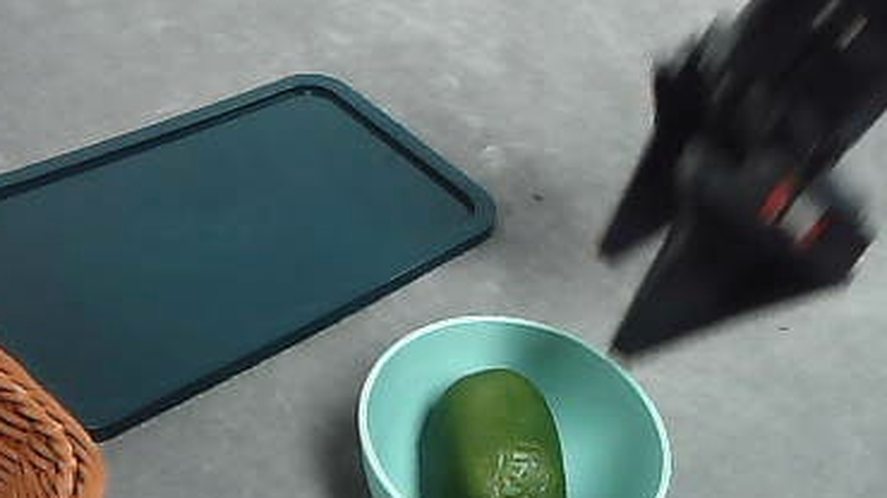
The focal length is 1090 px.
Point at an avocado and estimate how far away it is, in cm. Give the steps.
Location: (490, 451)
Edge pixels: (420, 460), (562, 460)
Size in the image = 562 - 420 = 142 px
Actual size ≈ 5.8 cm
Depth = focal length * actual size / size in the image = 1090 * 5.8 / 142 = 44.5 cm
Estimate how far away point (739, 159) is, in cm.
40.6
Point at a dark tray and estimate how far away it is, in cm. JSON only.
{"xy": [145, 262], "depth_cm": 51.3}
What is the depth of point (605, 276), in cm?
57.2
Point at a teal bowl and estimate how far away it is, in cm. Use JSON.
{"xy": [612, 434], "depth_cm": 44.5}
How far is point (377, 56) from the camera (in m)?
0.685
